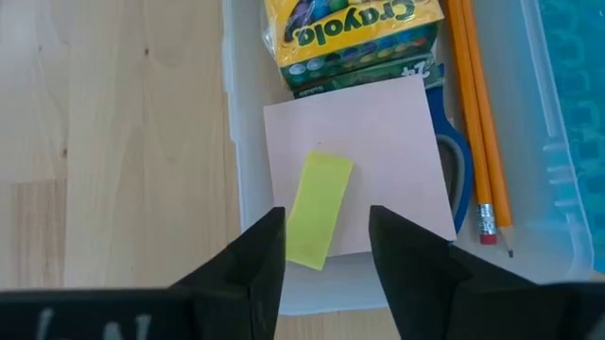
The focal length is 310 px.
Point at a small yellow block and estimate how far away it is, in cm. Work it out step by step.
Location: (319, 209)
Edge pixels: (299, 264), (331, 153)
Span in the image = √((331 - 299)² + (264 - 153)²) = 116 px
Physical span ≈ 4.9 cm
Distance = focal length × physical span / span in the image = 310 × 4.9 / 116 = 13.1 cm
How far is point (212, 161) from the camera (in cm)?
16.3
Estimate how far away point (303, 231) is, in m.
0.130
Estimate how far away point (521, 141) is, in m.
0.138
